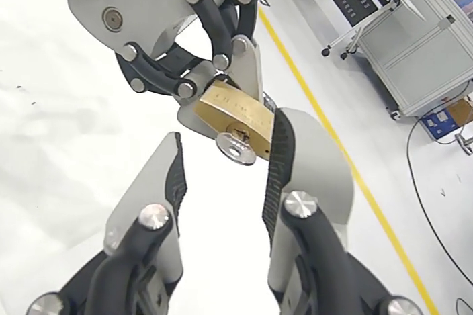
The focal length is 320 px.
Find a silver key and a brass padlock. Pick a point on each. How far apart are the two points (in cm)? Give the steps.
Silver key: pixel (239, 148), depth ≈ 15.6 cm
Brass padlock: pixel (236, 112), depth ≈ 15.1 cm
Difference across the image ≈ 1.7 cm
Depth difference = 15.6 - 15.1 = 0.5 cm
Total distance = √(difference across the image² + depth difference²) = √(1.7² + 0.5²) = 1.8 cm
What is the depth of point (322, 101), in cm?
233.3
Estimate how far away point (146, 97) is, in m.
0.419
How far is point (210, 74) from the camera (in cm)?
16.8
